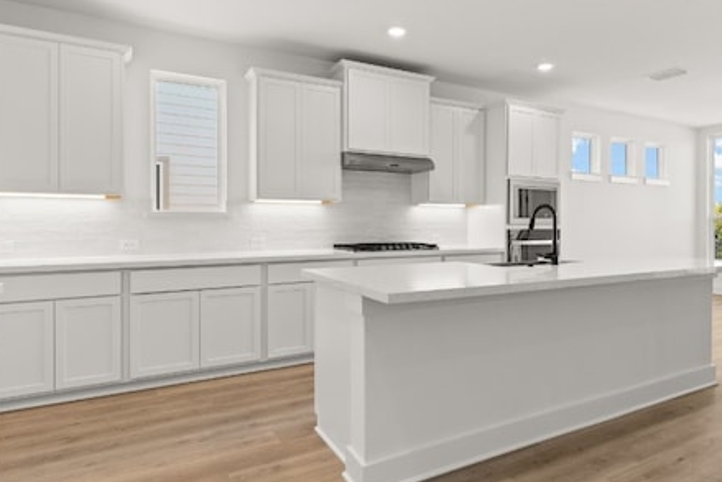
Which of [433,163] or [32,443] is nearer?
[32,443]

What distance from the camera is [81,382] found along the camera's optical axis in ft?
11.8

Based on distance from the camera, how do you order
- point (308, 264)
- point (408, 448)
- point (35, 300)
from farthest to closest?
point (308, 264), point (35, 300), point (408, 448)

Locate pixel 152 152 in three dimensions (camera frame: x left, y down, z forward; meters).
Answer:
(1.68, -0.74, 4.34)

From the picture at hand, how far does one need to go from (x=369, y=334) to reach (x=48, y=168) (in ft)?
9.22

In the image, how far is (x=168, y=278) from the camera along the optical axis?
3.78 meters

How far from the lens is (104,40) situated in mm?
4119

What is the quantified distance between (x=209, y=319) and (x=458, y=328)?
2.20 meters

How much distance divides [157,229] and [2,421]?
64.8 inches

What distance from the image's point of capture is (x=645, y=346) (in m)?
2.96

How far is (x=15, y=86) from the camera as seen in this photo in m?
3.61

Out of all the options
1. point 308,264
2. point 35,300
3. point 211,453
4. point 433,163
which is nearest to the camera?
point 211,453

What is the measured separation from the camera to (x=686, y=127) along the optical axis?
7.53 metres

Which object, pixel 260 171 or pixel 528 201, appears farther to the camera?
pixel 528 201

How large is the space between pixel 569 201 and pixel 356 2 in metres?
4.26

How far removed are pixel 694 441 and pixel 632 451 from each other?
398 millimetres

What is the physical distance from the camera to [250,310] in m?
4.02

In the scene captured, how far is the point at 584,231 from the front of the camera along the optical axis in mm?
6612

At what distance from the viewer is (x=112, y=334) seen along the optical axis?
3.64m

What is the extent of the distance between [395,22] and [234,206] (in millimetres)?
2107

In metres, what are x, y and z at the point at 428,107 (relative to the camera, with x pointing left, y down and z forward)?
(-0.69, -1.34, 4.92)

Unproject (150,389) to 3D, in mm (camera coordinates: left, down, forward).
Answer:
(1449, 1032, 3785)

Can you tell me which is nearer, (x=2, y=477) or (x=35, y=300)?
(x=2, y=477)
